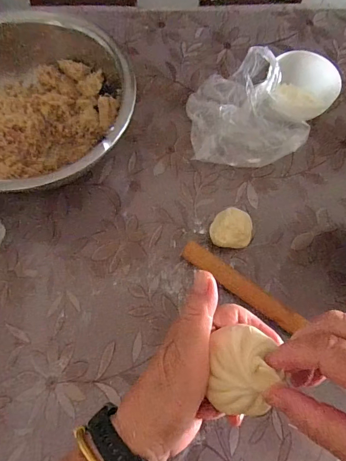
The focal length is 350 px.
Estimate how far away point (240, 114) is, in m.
0.518
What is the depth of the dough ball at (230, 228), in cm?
52.6
